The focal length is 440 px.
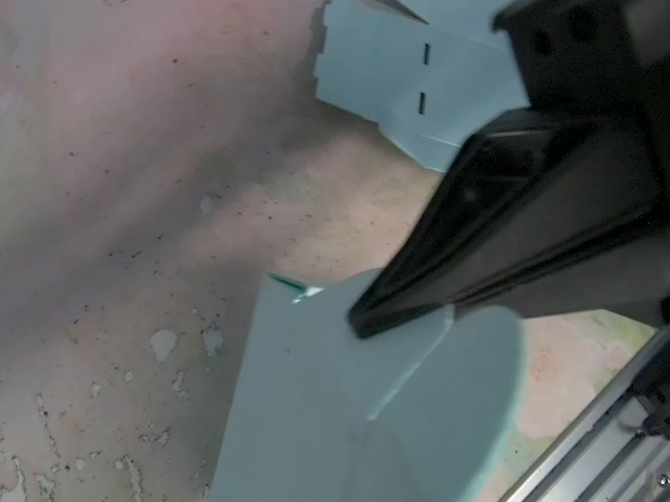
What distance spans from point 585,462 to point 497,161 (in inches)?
12.41

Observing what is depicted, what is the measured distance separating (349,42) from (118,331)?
0.905 ft

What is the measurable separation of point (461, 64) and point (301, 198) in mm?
180

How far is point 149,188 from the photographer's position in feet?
1.042

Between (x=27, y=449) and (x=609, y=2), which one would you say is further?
(x=27, y=449)

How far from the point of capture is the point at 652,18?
11.5cm

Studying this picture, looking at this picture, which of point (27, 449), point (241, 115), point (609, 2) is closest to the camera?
point (609, 2)

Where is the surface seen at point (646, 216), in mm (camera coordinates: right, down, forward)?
(76, -6, 128)

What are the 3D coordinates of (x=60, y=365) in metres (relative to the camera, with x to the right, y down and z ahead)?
(-0.189, 0.072, 0.268)

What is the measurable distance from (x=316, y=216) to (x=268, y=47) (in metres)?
0.133

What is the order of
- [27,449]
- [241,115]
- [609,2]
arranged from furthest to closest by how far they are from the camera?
1. [241,115]
2. [27,449]
3. [609,2]

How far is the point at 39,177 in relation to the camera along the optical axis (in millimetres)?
296

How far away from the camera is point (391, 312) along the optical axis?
0.450ft

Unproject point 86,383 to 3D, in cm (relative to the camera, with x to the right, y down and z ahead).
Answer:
(-17.2, 8.5, 27.0)

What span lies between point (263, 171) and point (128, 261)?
4.74 inches

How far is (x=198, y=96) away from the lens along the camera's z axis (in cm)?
34.7

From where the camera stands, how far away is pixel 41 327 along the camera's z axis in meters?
0.271

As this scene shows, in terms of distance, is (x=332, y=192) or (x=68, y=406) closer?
(x=68, y=406)

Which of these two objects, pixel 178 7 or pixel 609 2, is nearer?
pixel 609 2

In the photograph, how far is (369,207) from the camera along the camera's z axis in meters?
0.367

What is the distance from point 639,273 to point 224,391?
24.7 cm

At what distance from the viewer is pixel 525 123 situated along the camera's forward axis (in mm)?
151

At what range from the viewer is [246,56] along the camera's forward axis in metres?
0.367
